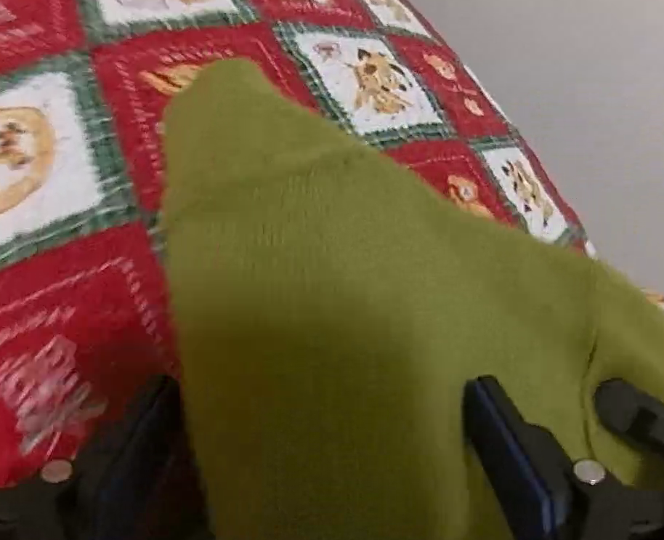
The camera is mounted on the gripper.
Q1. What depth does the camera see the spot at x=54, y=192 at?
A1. ~12.6 cm

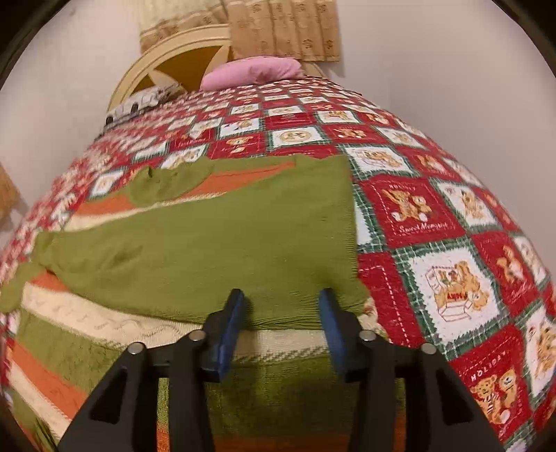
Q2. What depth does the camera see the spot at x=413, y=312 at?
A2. ~11.0 cm

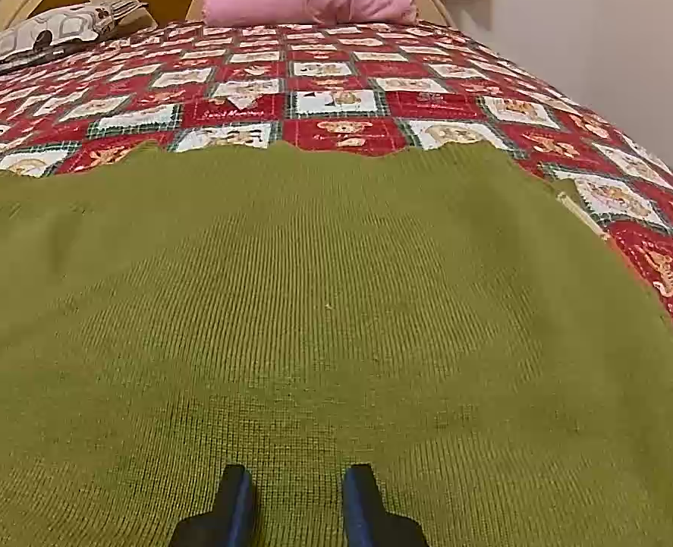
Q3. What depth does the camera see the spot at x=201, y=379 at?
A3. ~14.0 cm

